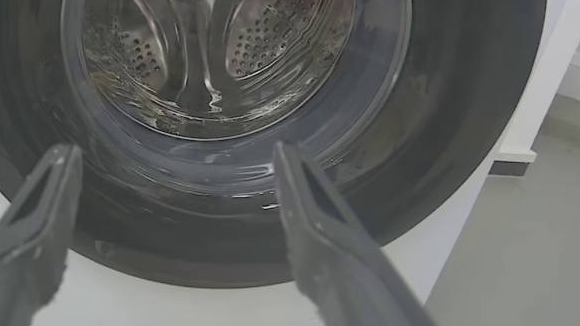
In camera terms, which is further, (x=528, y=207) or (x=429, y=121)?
(x=528, y=207)

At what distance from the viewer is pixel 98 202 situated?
449 mm

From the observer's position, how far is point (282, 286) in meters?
0.61

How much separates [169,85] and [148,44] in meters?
0.05

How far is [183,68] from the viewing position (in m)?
0.49

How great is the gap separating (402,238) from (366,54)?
9.08 inches

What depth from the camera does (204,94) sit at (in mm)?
511

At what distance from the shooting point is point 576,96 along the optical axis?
1.80m

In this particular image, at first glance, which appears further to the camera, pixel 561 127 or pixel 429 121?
pixel 561 127

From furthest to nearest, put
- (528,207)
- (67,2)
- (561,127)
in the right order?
1. (561,127)
2. (528,207)
3. (67,2)

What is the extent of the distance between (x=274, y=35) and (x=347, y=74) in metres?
0.08

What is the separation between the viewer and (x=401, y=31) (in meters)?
0.45

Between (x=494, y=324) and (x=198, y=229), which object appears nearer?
(x=198, y=229)

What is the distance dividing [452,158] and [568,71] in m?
1.52

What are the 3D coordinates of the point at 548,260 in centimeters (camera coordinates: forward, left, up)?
(114.0, -52.3, -19.8)

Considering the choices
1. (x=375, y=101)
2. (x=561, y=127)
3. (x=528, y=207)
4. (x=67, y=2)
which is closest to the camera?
(x=67, y=2)

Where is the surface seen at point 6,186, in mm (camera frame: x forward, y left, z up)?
(411, 256, -23)

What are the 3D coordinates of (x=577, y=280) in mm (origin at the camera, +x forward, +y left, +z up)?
(1096, -556, -228)

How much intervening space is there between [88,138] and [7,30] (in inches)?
4.99

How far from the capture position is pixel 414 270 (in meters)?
0.64

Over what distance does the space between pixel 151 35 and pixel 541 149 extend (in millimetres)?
1475

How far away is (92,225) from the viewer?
0.46 metres

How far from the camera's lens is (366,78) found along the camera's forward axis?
502 millimetres
